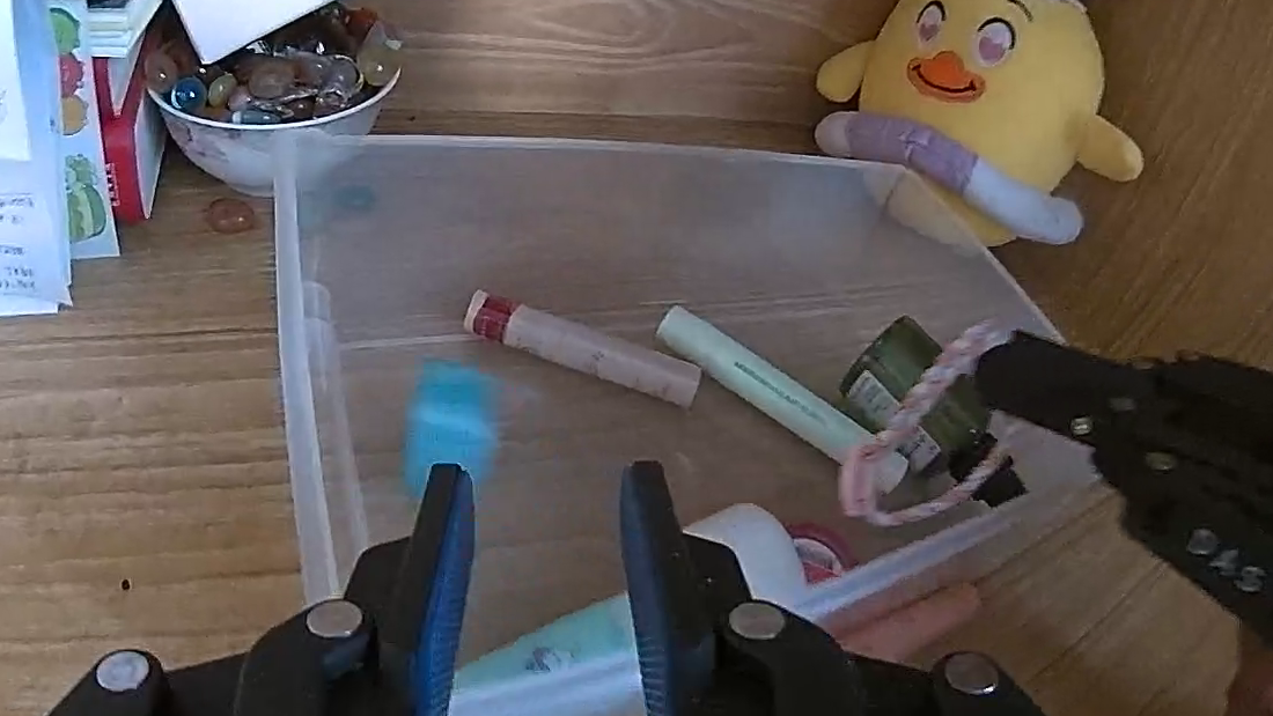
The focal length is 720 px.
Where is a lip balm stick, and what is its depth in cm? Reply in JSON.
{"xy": [510, 324], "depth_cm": 24.1}
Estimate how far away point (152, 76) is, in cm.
23.1
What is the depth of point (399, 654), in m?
0.072
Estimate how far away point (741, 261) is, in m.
0.285
